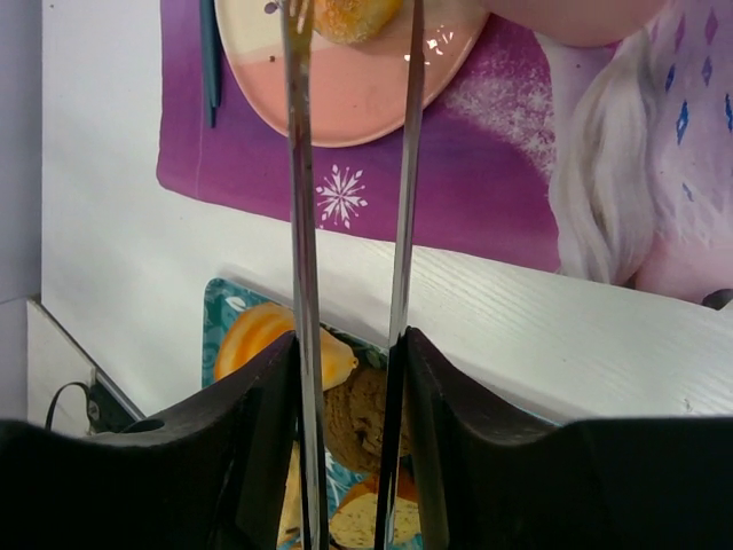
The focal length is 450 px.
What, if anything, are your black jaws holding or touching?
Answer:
Two long metal arms, like tongs
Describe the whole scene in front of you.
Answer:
A white table holds a purple placemat with a snowflake design, and a pink and cream plate with a golden-brown food item sits on it. Nearer to me is a teal patterned surface with several bread-like or pastry-like items on it. Two long metal arms extend from my black jaws toward the plate.
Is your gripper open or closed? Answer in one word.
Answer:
Open
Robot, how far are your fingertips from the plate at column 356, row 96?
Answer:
~181 millimeters
